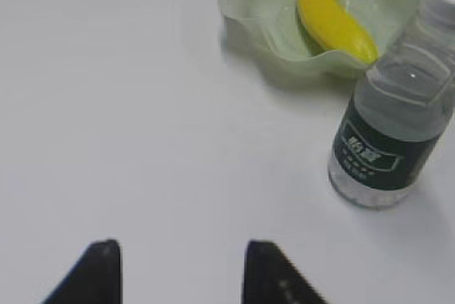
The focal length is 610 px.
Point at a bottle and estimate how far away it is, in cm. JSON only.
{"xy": [397, 112], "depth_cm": 33.7}
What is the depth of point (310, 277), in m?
0.38
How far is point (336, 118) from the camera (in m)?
0.48
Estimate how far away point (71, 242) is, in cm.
39.4
